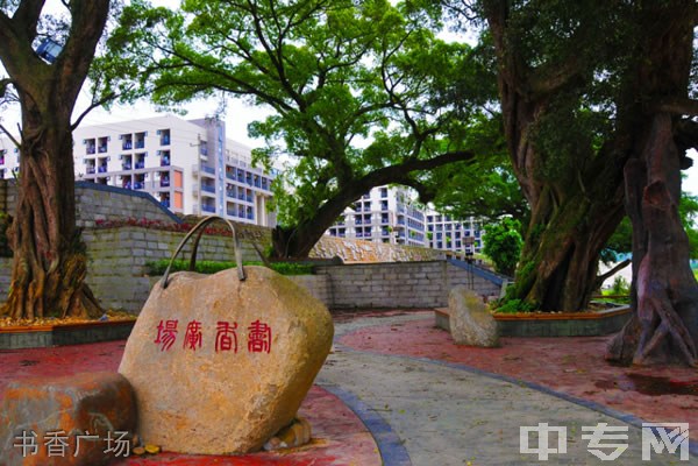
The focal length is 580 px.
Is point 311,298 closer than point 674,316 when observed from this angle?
Yes

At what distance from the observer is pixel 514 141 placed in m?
11.2

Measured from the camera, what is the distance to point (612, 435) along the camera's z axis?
4.09 metres

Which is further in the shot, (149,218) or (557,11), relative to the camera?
(149,218)

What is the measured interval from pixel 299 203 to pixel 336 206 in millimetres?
1315

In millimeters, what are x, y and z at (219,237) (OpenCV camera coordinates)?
(-3991, 125, 17797)

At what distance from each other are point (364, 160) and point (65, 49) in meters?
11.1

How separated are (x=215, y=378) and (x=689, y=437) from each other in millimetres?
3286

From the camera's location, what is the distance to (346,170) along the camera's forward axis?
795 inches

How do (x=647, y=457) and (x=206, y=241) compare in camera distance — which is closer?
(x=647, y=457)

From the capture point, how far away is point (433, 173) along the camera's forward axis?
69.2ft

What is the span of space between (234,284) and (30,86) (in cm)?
904

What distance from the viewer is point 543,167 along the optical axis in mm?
10148

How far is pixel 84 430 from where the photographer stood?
130 inches

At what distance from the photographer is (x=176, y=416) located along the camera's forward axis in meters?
3.68

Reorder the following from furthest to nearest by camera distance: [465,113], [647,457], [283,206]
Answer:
[283,206] → [465,113] → [647,457]

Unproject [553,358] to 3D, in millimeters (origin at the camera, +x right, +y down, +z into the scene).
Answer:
(2743, 1680, 7770)

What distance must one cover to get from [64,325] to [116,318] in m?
1.46

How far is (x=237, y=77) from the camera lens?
752 inches

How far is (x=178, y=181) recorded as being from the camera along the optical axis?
5300 centimetres

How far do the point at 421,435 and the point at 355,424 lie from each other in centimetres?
56

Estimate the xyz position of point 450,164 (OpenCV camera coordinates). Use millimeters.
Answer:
(3627, -2425, 20609)

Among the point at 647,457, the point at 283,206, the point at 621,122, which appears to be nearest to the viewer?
the point at 647,457
